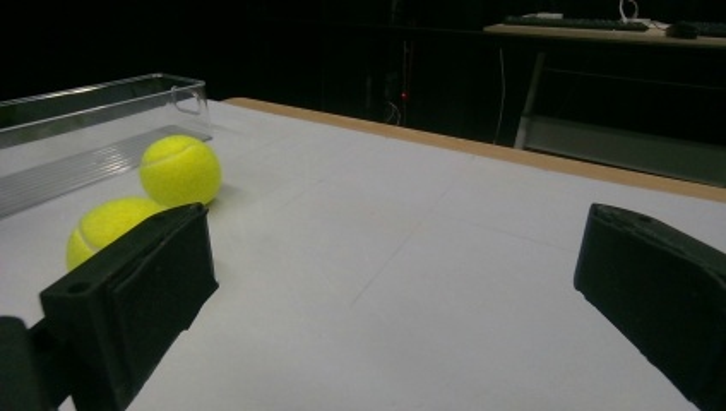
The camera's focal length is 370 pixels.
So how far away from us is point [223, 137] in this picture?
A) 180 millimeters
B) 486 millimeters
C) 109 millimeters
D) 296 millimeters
B
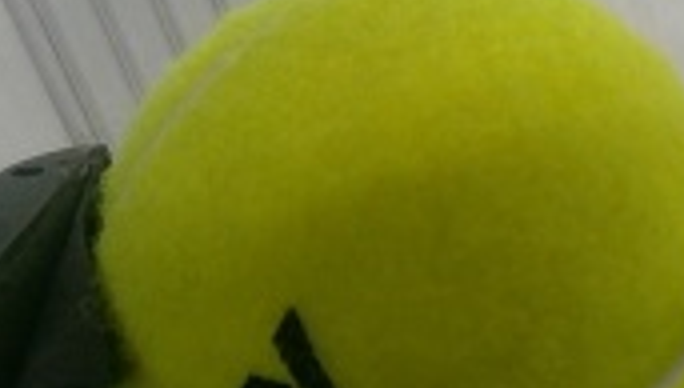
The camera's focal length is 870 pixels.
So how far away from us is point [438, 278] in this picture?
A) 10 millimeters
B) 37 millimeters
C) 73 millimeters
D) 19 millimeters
C
